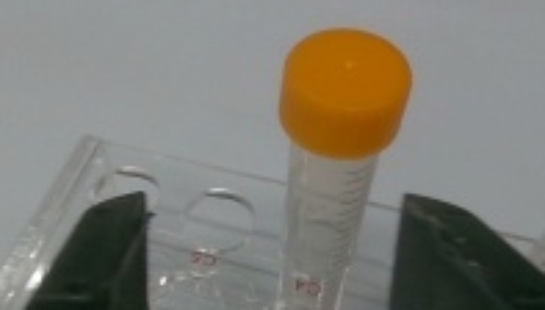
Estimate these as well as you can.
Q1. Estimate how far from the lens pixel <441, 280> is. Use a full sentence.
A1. The camera sees pixel <441, 280> at a depth of 8.5 centimetres.

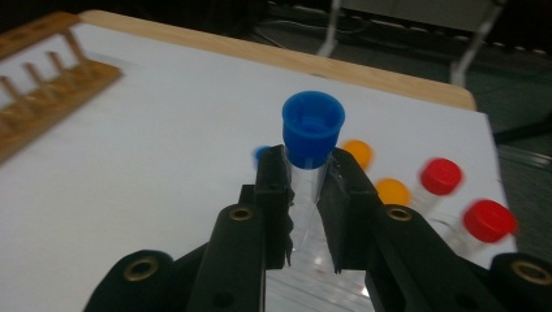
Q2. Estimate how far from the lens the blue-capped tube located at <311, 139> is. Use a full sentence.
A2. The camera sees the blue-capped tube located at <311, 139> at a depth of 6.6 centimetres.

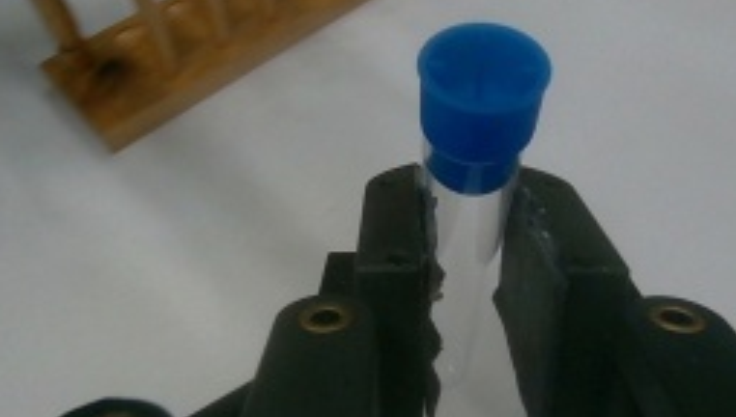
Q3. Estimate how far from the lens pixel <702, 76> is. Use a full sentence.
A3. The camera sees pixel <702, 76> at a depth of 31.1 centimetres.

